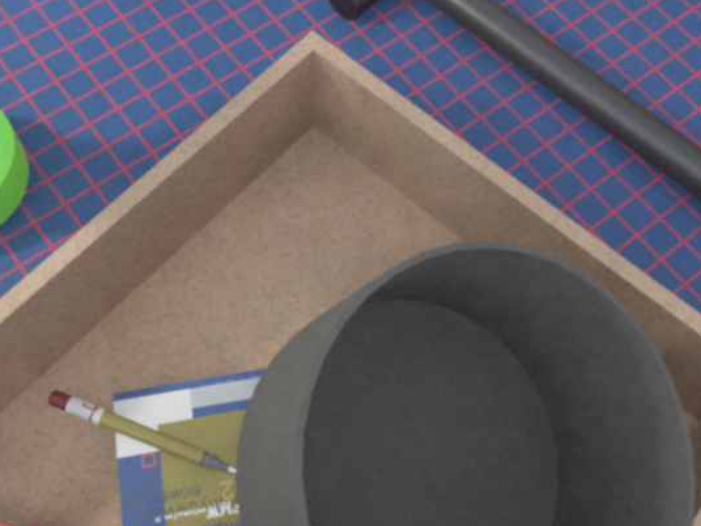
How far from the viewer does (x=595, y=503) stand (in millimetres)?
410

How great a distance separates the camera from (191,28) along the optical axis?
0.57 meters

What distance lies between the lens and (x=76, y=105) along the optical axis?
1.769ft

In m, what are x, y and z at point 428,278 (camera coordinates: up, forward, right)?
(-0.007, 0.392, 0.034)

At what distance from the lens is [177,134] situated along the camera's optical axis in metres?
0.53

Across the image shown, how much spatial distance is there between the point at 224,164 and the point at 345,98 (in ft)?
0.25

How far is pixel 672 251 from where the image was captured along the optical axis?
512mm

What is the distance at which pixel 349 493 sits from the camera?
0.40 meters

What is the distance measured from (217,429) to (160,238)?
10.6 cm

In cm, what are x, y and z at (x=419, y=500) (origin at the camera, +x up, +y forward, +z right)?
(-10.9, 41.3, 3.2)

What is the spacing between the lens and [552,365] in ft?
1.40

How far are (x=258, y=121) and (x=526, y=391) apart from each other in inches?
7.78

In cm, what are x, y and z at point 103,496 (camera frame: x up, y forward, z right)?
(-11.4, 44.0, -12.0)

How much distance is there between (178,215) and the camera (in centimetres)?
47.0

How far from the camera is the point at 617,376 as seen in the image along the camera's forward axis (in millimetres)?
391
